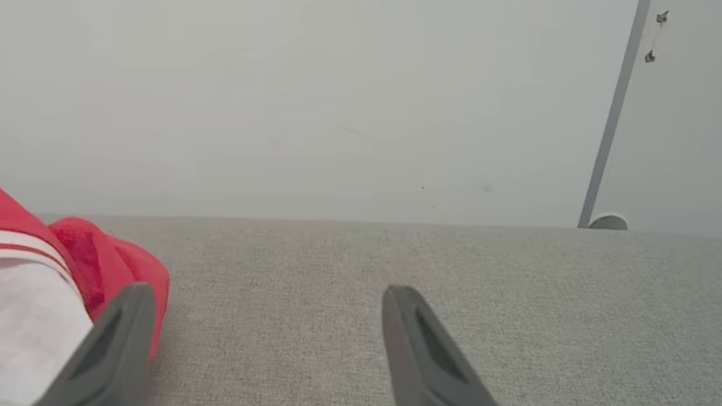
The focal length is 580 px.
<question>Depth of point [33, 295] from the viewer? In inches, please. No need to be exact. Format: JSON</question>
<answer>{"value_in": 8}</answer>
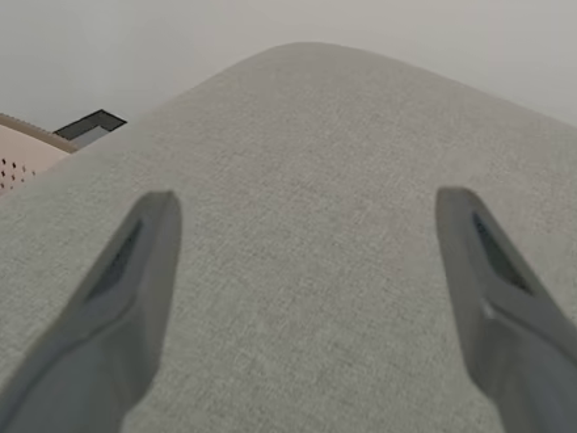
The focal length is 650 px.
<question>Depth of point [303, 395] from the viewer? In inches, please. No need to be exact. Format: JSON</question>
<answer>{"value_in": 10}</answer>
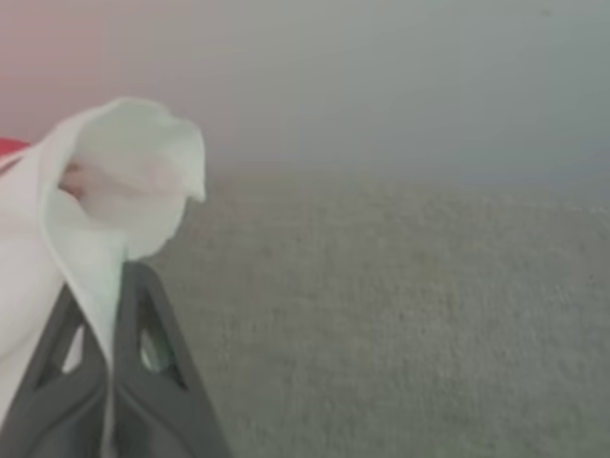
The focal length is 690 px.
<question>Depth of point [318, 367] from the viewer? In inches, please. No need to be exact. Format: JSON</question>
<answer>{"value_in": 9}</answer>
